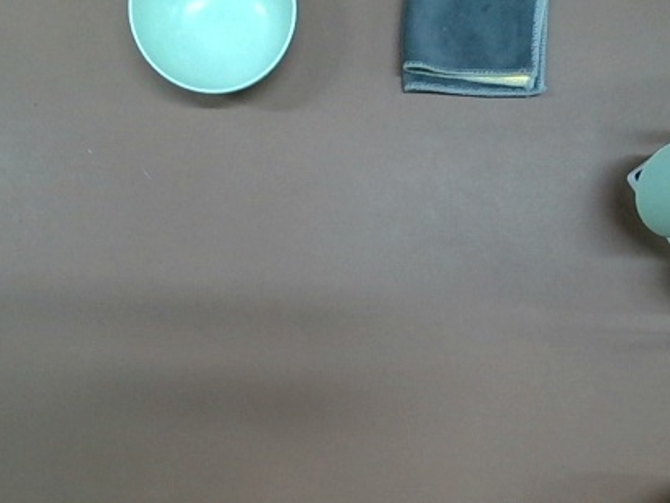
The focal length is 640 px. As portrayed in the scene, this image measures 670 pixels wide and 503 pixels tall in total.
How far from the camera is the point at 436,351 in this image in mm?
571

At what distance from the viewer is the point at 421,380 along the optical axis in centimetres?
57.2

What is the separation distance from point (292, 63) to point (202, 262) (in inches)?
7.72

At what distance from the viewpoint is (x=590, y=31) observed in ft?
1.833

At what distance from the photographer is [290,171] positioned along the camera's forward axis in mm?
576

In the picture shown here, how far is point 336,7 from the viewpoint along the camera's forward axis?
0.571 meters

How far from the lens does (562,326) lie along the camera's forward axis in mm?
564

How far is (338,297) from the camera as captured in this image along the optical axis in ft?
1.887

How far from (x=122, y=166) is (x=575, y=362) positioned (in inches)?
17.66

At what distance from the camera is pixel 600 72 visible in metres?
0.559

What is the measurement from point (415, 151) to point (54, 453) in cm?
43.6

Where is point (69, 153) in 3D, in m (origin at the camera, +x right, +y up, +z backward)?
(-0.240, 0.088, -0.586)

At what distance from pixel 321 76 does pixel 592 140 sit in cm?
24.7

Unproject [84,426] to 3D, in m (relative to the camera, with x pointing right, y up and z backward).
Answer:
(-0.234, -0.164, -0.590)

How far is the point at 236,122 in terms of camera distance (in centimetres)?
57.8

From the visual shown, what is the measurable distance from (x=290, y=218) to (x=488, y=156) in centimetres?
18.5

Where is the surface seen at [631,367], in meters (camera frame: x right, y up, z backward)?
(0.270, -0.106, -0.562)

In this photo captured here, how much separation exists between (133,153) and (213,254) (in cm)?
11.6
